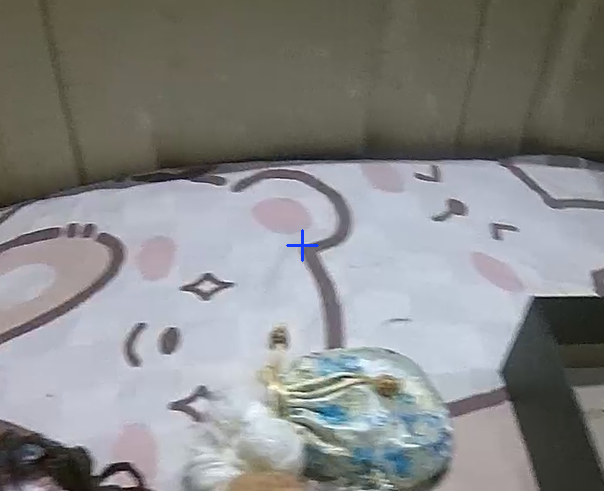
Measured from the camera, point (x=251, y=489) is 24.7 cm away.
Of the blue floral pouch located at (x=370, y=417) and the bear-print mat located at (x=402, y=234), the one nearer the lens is the blue floral pouch.
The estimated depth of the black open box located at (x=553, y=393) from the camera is 29.4 cm.
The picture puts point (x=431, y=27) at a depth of 47.2 cm.
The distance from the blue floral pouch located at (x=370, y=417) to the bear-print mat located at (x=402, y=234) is 20.2 cm.
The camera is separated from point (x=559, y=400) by 28.6 cm.
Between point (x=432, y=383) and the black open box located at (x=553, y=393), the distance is 8.5 cm.
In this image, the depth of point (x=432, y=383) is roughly 35.8 cm.
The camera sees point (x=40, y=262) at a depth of 44.5 cm.
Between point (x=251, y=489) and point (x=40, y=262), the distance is 28.9 cm.
